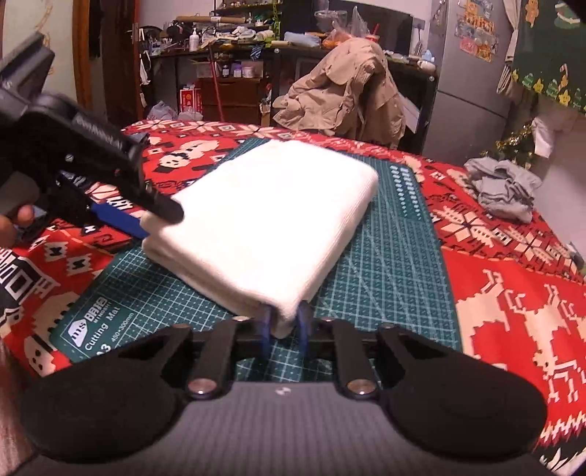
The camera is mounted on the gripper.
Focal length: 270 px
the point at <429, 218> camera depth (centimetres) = 30
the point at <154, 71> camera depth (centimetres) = 192
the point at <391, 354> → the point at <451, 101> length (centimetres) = 167
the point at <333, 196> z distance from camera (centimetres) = 23
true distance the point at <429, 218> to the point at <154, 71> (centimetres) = 259
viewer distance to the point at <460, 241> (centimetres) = 27
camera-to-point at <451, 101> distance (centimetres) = 117
